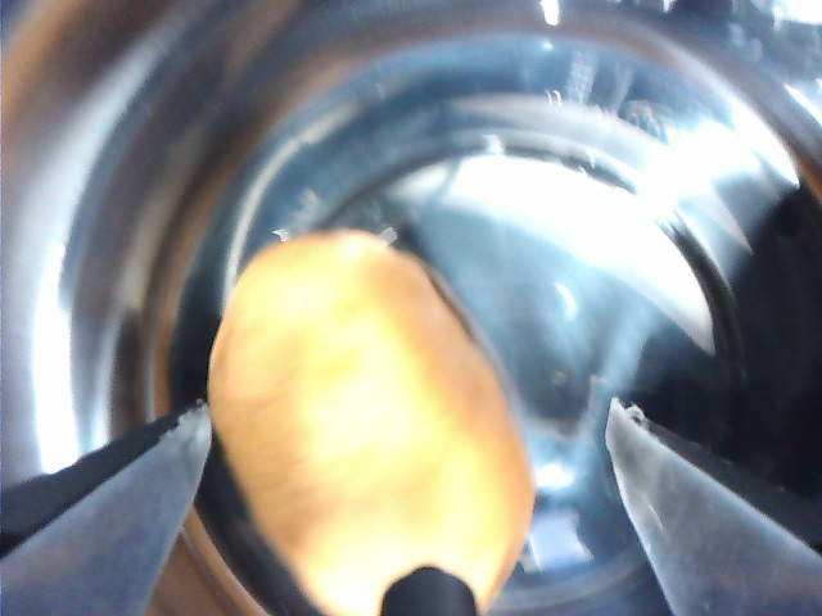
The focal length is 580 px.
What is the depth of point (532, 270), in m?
0.181
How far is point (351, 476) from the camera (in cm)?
10.0
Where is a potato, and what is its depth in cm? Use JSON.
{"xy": [366, 425], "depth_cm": 10.0}
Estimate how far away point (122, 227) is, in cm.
14.9
